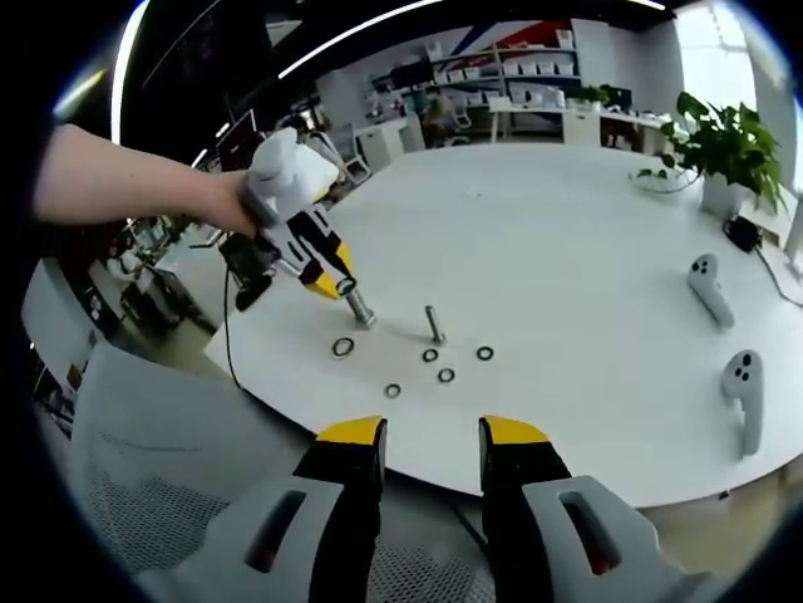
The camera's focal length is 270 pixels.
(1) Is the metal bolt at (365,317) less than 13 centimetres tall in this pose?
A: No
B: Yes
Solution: B
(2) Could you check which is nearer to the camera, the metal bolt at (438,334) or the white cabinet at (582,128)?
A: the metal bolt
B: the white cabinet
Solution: A
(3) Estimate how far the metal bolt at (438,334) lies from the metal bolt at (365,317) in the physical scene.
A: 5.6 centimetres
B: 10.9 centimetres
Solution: B
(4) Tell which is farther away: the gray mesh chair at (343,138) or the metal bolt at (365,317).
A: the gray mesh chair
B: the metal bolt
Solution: A
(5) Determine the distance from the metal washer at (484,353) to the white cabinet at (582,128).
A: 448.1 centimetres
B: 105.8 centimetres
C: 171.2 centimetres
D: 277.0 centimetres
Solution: D
